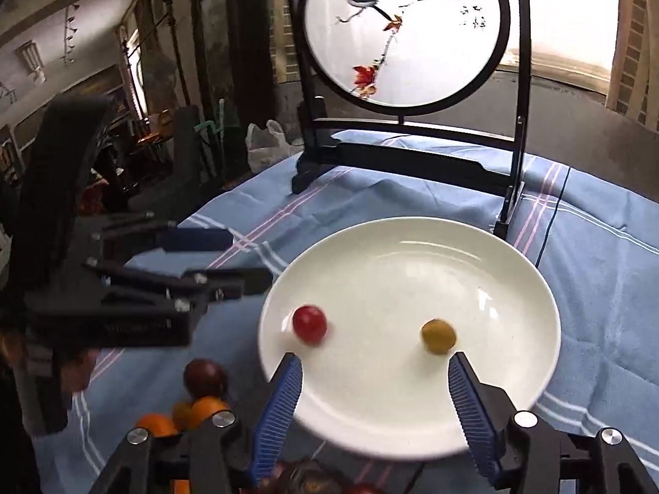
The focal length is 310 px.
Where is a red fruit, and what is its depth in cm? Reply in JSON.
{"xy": [309, 324], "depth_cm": 25.1}
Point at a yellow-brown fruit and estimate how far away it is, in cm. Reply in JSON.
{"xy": [439, 336], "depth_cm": 23.5}
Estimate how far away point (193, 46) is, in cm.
123.6
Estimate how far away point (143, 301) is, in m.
0.10
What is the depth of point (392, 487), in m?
0.17
